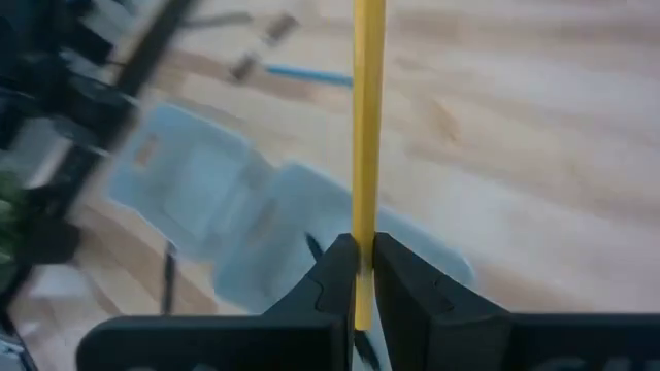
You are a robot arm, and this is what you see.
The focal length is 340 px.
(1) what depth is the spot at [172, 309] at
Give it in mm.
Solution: 410 mm
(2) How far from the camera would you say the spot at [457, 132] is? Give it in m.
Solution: 0.328 m
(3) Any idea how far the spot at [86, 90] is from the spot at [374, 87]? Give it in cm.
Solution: 66.5 cm
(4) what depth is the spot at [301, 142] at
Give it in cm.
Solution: 40.9 cm
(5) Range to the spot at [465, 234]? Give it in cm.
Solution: 29.4 cm
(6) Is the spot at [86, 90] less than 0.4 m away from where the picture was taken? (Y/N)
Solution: N
